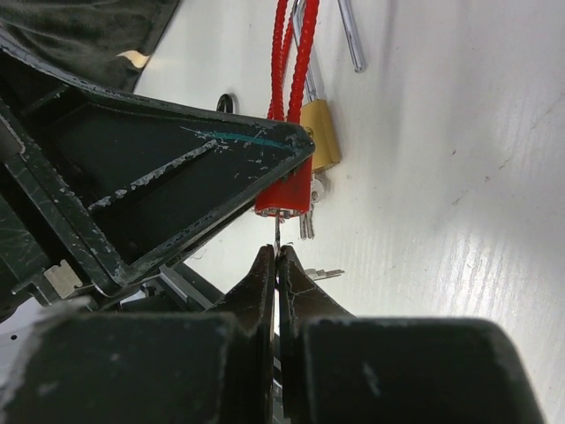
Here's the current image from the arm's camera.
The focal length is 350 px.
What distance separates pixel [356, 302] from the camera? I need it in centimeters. Looks like 23.5cm.
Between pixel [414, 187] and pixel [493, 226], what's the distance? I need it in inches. About 1.8in, straight-line.
